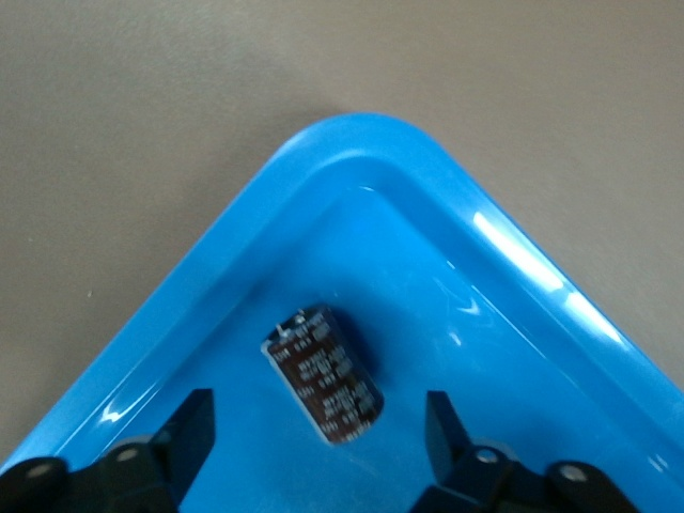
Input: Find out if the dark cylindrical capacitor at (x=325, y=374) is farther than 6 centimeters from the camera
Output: yes
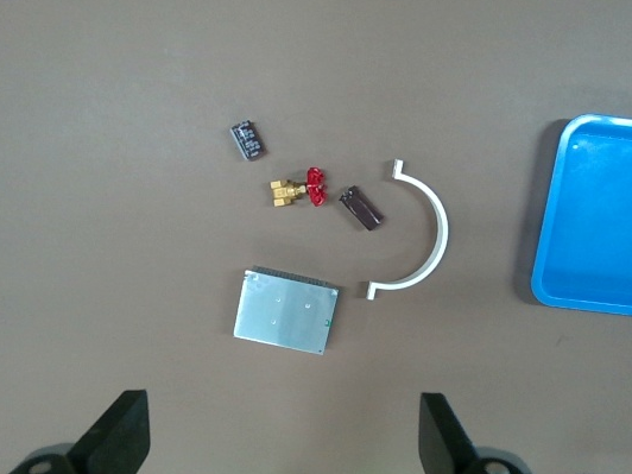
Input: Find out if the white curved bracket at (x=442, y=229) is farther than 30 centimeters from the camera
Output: yes
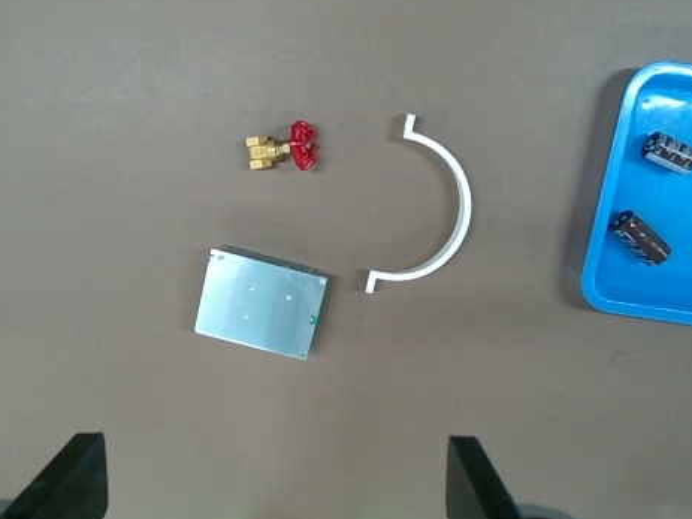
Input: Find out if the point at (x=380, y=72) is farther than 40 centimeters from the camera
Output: yes
